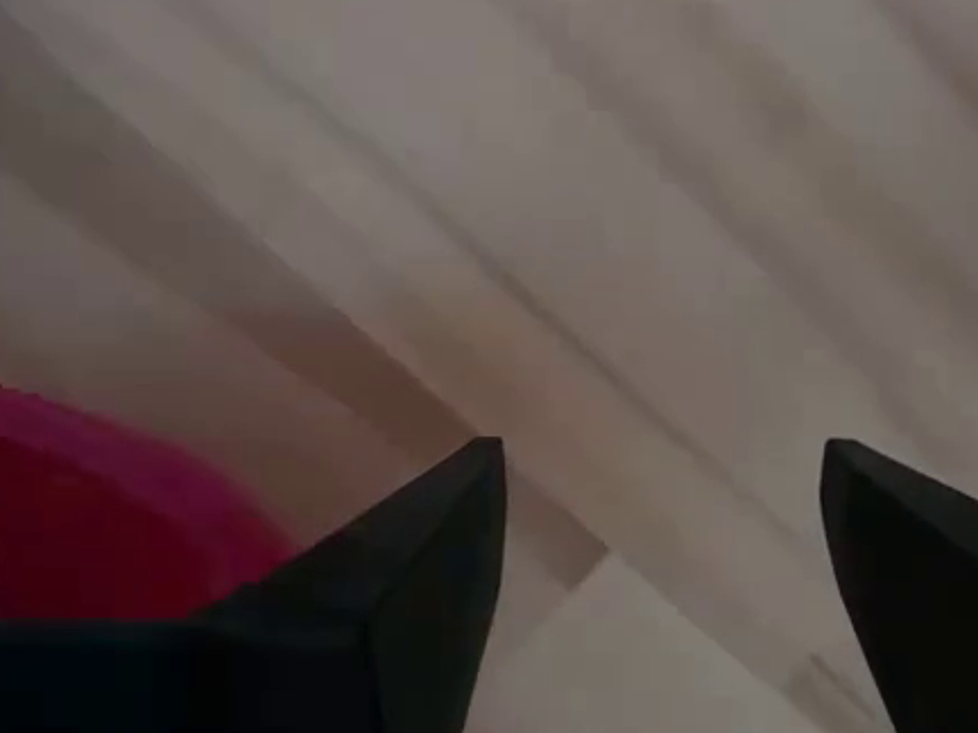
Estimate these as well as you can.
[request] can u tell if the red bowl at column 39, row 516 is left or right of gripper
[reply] Left
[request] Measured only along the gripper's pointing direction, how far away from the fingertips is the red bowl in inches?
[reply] 0.8 inches
